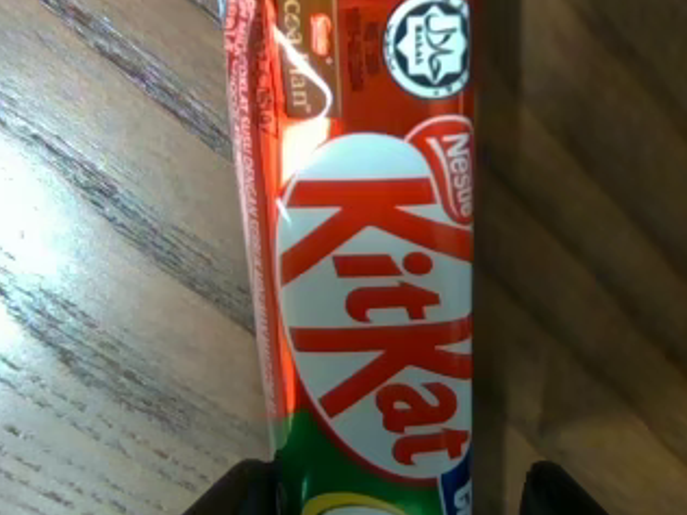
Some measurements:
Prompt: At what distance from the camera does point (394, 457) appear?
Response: 7.7 cm

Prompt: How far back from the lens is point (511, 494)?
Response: 11.0 cm

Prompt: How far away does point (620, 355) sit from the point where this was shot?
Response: 10.3 cm

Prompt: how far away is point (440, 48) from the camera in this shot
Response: 6.7 cm

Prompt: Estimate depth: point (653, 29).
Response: 8.8 cm

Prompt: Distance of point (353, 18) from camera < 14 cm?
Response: yes

